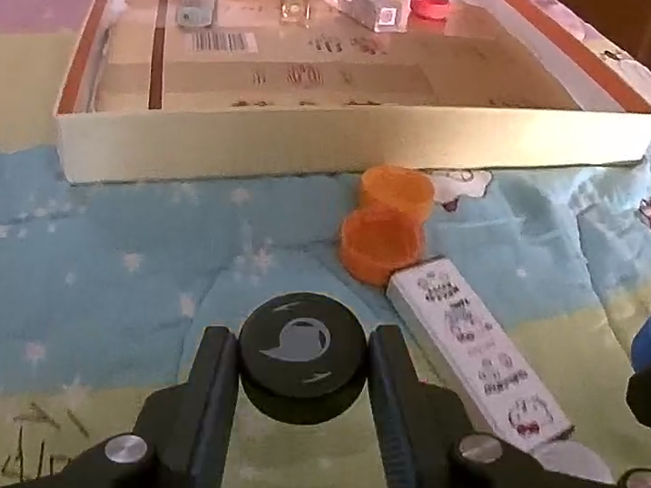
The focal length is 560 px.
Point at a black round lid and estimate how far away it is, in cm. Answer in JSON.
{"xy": [303, 348], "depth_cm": 11.7}
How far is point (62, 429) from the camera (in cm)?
13.6
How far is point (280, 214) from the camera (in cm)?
21.6
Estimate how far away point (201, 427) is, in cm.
8.5
